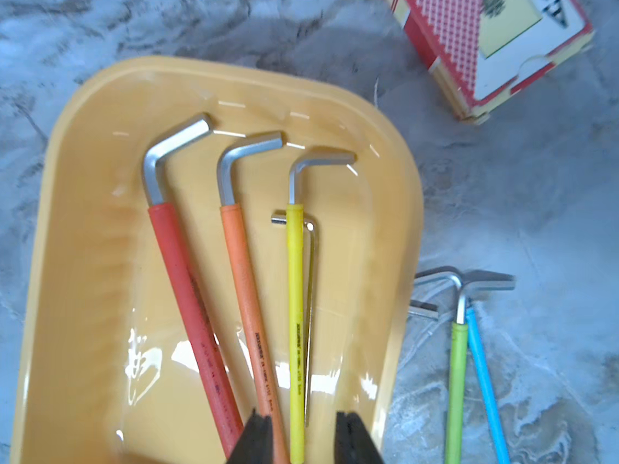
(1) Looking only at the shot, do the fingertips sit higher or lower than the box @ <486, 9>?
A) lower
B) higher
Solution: A
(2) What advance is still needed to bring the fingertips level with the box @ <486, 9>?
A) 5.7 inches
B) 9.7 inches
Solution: A
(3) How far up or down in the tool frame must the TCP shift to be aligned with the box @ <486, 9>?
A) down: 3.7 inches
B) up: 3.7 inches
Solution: B
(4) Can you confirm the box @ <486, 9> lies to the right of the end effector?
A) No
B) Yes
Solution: B
